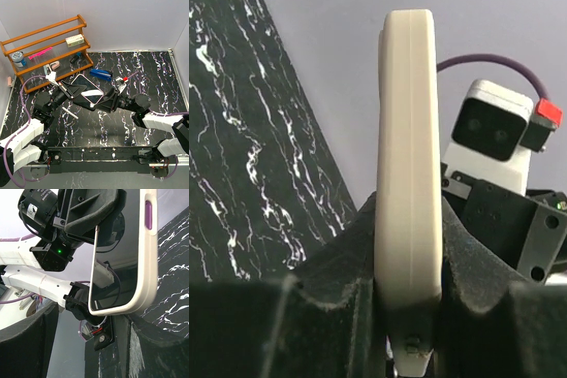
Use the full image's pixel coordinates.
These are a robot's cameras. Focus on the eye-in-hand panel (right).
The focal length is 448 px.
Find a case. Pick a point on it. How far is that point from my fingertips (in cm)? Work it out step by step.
Where the fingertips would meet: pixel (409, 203), depth ≈ 14.9 cm
Case: pixel (408, 156), depth ≈ 9.0 cm
Forward = object depth - fingertip depth = 9.0 - 14.9 = -5.9 cm
Right of the fingertips ≈ 0.1 cm
Down from the fingertips ≈ -1.6 cm
Total distance = √(forward² + right² + down²) = √((-5.9)² + 0.1² + (-1.6)²) = 6.1 cm
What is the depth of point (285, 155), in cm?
63.2
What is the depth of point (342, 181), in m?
0.782
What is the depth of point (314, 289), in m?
0.073
